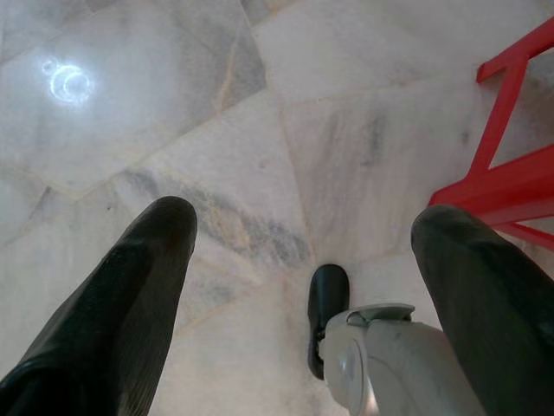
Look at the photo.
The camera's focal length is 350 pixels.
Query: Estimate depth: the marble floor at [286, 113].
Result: 26.2in.
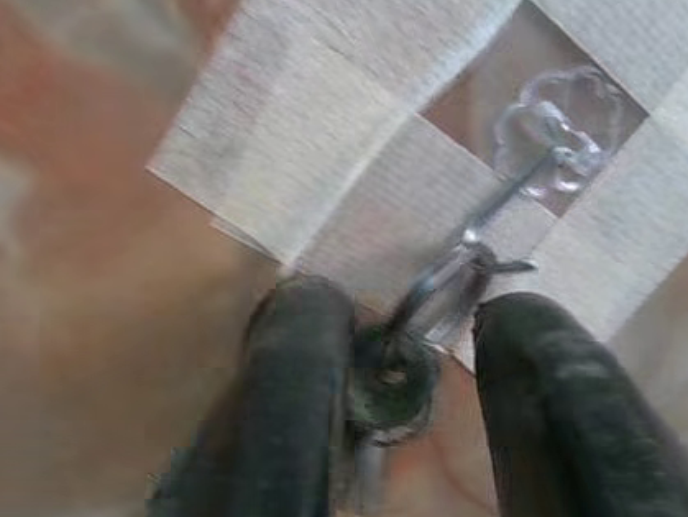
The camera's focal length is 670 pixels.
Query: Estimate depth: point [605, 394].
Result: 3.0in.
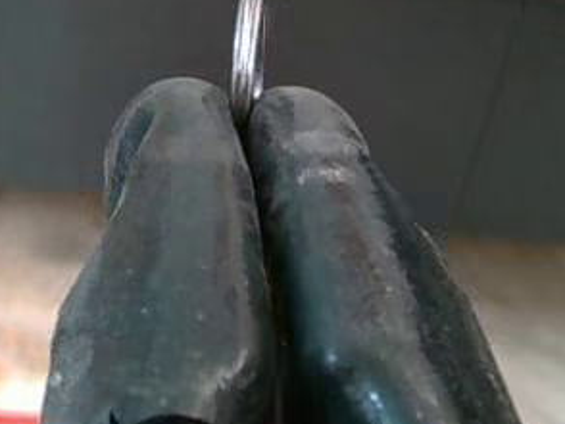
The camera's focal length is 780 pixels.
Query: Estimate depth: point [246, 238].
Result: 2.4in.
